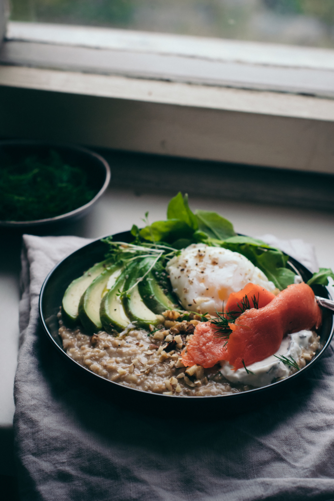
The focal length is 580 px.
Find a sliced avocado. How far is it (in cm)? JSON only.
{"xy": [96, 298], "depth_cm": 42.3}
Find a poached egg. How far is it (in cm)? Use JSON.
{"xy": [211, 276], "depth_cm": 43.9}
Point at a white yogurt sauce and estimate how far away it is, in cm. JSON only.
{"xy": [269, 362], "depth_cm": 36.1}
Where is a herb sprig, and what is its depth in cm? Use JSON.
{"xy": [232, 317], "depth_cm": 39.6}
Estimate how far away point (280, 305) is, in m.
0.387
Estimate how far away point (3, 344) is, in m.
0.421
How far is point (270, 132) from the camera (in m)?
0.578
